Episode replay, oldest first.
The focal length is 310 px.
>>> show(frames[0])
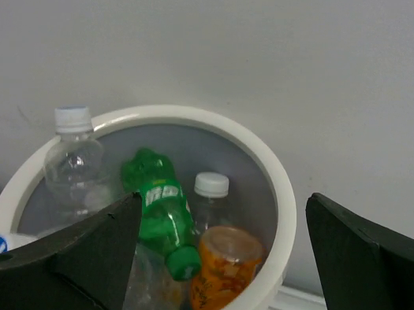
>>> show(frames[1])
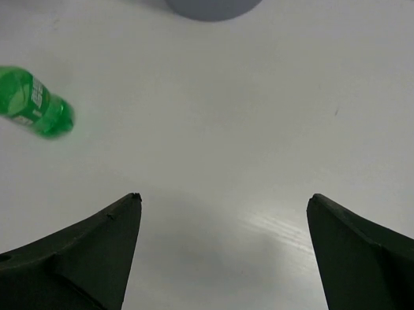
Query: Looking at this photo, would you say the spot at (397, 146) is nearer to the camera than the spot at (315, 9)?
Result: yes
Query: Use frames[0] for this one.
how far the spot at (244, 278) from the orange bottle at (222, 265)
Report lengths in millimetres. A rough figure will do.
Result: Best guess: 22mm.
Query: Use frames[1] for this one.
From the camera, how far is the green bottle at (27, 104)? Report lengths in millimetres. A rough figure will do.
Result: About 385mm.
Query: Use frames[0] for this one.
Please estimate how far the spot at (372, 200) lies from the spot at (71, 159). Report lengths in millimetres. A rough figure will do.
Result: roughly 341mm
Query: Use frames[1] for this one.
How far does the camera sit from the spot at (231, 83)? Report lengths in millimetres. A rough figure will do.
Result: The depth is 451mm.
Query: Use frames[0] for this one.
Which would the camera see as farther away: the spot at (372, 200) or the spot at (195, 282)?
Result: Looks like the spot at (372, 200).
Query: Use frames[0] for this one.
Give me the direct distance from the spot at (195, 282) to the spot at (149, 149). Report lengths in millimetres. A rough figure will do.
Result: I'd say 162mm.
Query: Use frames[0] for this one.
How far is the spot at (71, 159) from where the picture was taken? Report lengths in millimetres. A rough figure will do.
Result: Somewhere near 314mm.
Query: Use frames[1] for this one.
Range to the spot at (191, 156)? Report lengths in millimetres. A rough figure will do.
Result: 431mm from the camera.
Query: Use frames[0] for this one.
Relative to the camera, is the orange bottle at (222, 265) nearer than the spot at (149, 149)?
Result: yes
